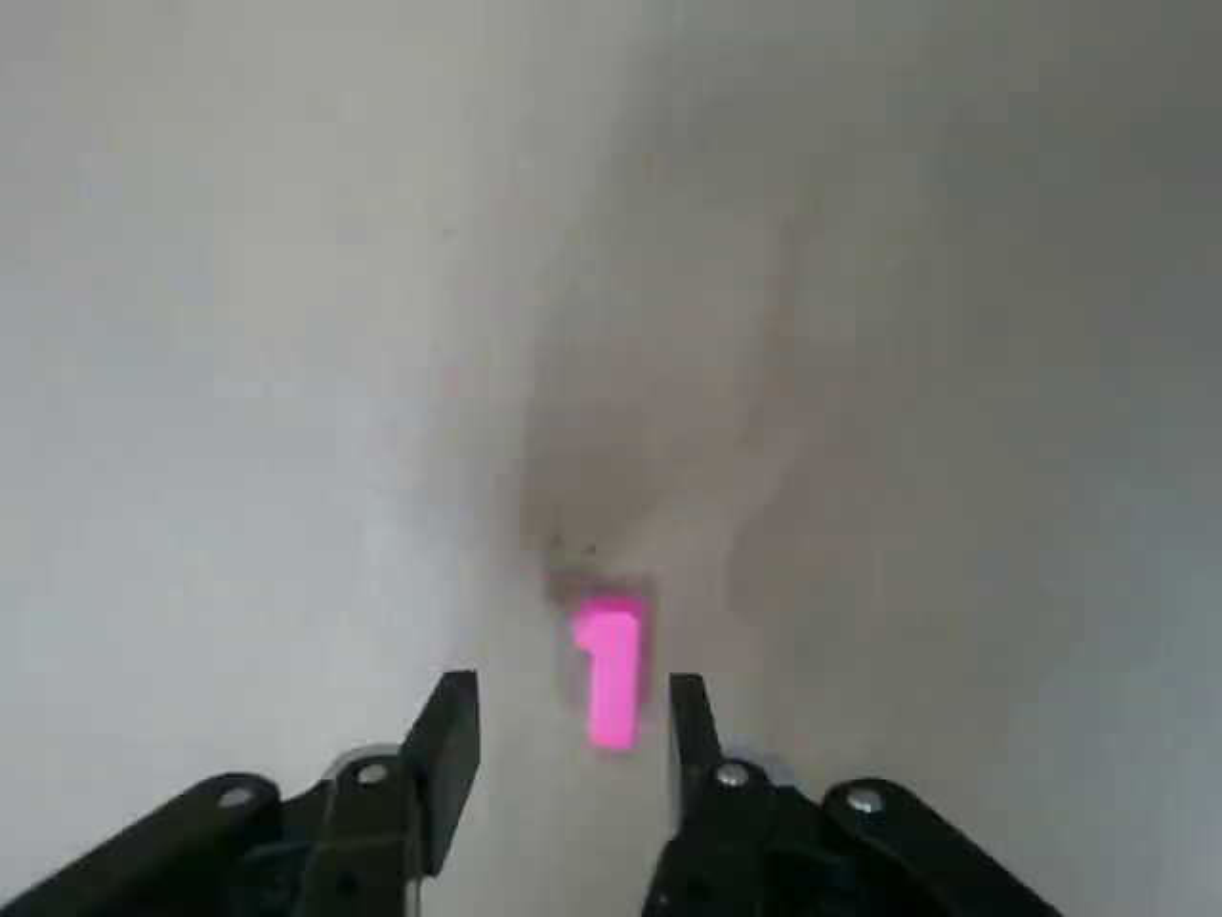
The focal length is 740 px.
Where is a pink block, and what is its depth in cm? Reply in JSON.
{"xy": [608, 625], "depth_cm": 17.5}
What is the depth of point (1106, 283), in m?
0.160
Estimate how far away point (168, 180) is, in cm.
17.4
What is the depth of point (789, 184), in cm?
16.1
